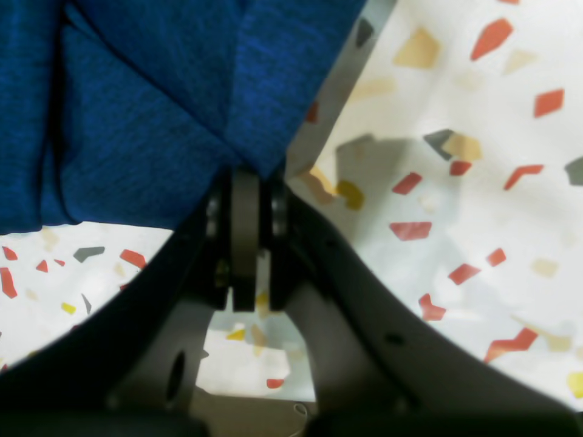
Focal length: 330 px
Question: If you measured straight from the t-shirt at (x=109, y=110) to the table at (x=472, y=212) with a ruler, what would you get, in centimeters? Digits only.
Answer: 13.4

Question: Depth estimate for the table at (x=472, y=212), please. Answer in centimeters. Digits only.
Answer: 12.5

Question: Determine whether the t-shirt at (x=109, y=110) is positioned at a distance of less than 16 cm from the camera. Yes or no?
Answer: Yes

